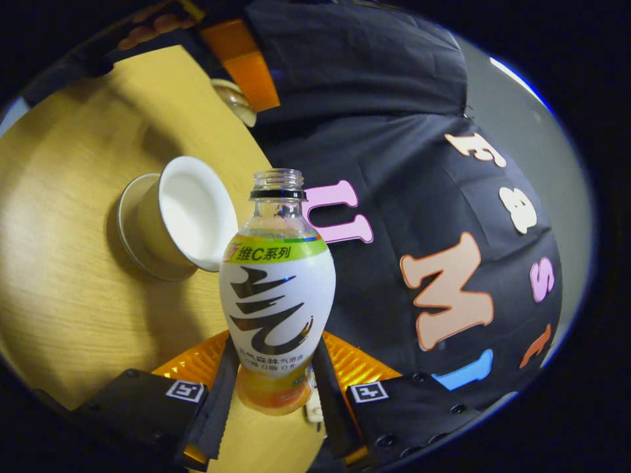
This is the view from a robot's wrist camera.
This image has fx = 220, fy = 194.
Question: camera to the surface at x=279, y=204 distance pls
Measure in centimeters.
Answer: About 9.8 cm.

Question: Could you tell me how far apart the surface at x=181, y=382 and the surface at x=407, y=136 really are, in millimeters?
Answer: About 1072 mm.

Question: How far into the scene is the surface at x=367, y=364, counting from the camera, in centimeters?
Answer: About 9.2 cm.

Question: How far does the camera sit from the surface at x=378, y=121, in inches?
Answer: About 32.8 in.

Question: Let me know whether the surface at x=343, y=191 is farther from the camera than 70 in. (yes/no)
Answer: No.

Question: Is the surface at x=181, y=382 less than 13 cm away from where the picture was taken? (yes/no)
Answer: Yes.

